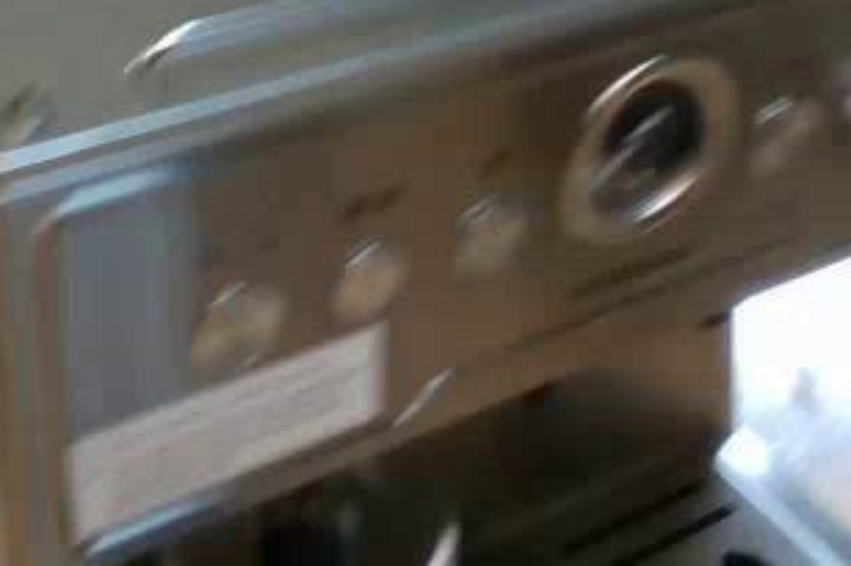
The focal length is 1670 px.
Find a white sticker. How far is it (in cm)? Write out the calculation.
Location: (197, 443)
Edges: (70, 493), (383, 368)
Size in the image = √((383 − 70)² + (493 − 368)²) = 337 px
Physical size ≈ 7.1 cm
Depth = focal length × physical size / size in the image = 1670 × 7.1 / 337 = 35.2 cm
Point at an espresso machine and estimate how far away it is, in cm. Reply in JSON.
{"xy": [297, 139], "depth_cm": 31.9}
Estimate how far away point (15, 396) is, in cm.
31.1
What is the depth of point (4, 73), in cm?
31.8
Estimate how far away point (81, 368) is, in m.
0.31
